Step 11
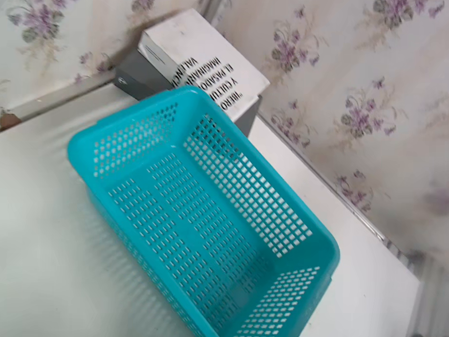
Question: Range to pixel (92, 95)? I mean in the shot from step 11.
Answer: 57.9 cm

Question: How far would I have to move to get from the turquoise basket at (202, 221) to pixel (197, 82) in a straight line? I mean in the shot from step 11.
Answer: 23.5 cm

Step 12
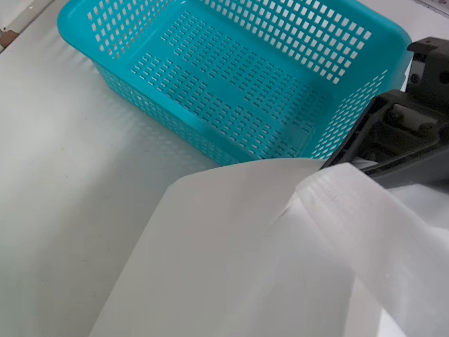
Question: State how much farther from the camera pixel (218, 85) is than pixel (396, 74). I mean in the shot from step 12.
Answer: 8.0 cm

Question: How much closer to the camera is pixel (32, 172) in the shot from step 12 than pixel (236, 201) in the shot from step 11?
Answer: 19.1 cm

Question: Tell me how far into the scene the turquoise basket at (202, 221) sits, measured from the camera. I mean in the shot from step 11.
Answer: 54.4 cm

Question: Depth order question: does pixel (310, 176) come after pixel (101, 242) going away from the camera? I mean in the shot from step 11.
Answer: Yes

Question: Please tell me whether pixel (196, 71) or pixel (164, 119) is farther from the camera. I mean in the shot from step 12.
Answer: Pixel (196, 71)

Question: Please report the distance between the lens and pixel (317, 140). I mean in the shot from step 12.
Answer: 46.6 cm

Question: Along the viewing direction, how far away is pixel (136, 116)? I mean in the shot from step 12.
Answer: 44.2 cm

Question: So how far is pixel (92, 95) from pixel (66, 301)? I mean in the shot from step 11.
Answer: 34.2 cm

